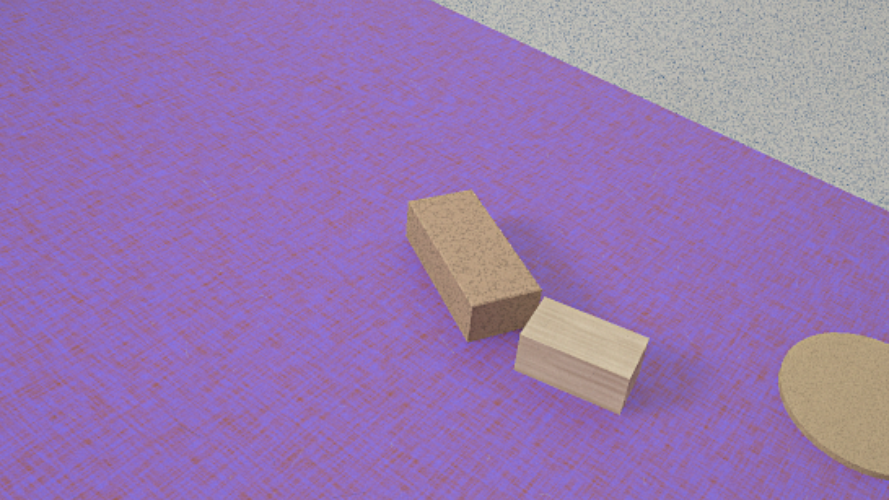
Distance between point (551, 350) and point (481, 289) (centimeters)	5.2
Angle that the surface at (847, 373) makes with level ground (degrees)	0
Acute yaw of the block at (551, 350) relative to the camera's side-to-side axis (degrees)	28
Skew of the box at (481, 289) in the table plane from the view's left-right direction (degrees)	67
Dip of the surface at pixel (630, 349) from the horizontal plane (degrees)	1
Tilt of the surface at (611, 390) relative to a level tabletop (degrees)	90
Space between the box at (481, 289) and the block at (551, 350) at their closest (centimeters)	0.5
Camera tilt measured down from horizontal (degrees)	40
